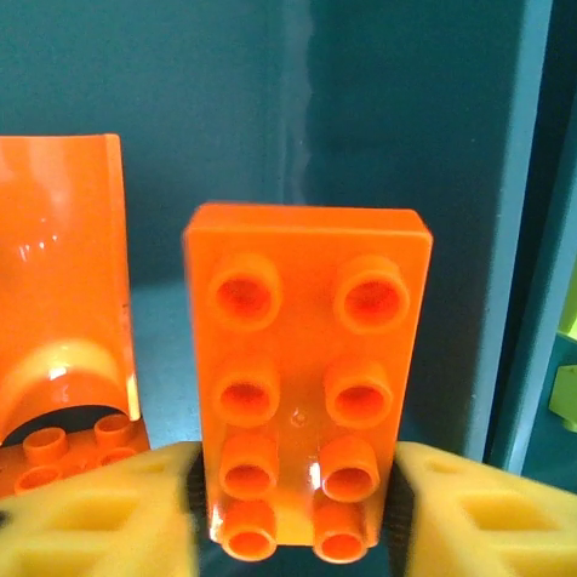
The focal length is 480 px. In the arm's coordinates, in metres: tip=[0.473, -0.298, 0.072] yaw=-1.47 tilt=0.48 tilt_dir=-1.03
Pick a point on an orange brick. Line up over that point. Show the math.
Orange brick: pixel (308, 371)
Going straight down, the gripper lands at: (295, 463)
Error right in the picture ≈ -0.004 m
Error up in the picture ≈ 0.027 m
Picture right, in the arm's axes = (cos(yaw), sin(yaw)) = (cos(-1.47), sin(-1.47)) = (0.101, -0.995)
Picture up, in the arm's axes = (-sin(yaw), cos(yaw)) = (0.995, 0.101)
Move = error right · picture right + error up · picture up = -0.004 · (0.101, -0.995) + 0.027 · (0.995, 0.101) = (0.026, 0.007) m
Goal = tip + move = (0.473, -0.298) + (0.026, 0.007) = (0.499, -0.291) m
Distance to move = √(0.026² + 0.007²) = 0.027 m
Lined up before the move (within 0.02 m)? 0.027 ≥ 0.02, so no
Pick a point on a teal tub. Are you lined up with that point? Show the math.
Teal tub: pixel (417, 116)
Going straight down, the gripper lands at: (295, 463)
Error right in the picture ≈ 0.033 m
Error up in the picture ≈ 0.066 m
Picture right, in the arm's axes = (cos(yaw), sin(yaw)) = (cos(-1.47), sin(-1.47)) = (0.101, -0.995)
Picture up, in the arm's axes = (-sin(yaw), cos(yaw)) = (0.995, 0.101)
Move = error right · picture right + error up · picture up = 0.033 · (0.101, -0.995) + 0.066 · (0.995, 0.101) = (0.069, -0.026) m
Goal = tip + move = (0.473, -0.298) + (0.069, -0.026) = (0.542, -0.324) m
Distance to move = √(0.069² + (-0.026)²) = 0.074 m
Lined up (within 0.02 m)? 0.074 ≥ 0.02, so no
